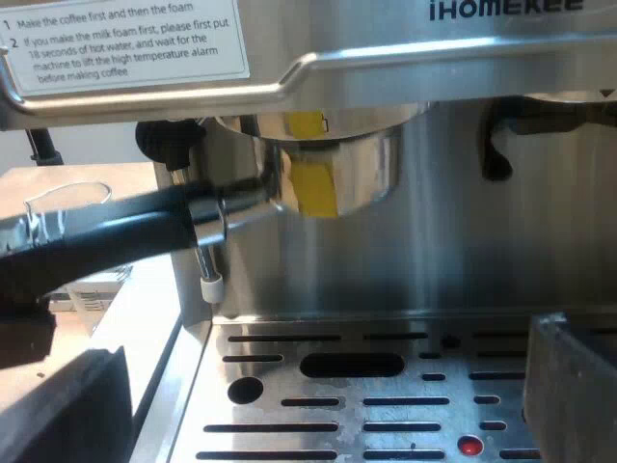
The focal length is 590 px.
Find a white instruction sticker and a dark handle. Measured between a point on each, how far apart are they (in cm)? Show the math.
White instruction sticker: at (124, 44), depth ≈ 16.7 cm
Dark handle: at (116, 231), depth ≈ 22.4 cm
Gap across the image ≈ 5.6 cm
Depth gap = 22.4 - 16.7 = 5.7 cm
Distance = sqrt(gap across the image^2 + depth gap^2) = sqrt(5.6^2 + 5.7^2) = 8.0 cm
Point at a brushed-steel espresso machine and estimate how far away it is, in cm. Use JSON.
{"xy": [424, 231], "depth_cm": 32.3}
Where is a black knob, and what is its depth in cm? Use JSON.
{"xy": [169, 140], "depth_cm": 28.7}
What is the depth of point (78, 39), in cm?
16.7
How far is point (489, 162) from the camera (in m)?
0.23
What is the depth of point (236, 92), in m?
0.17
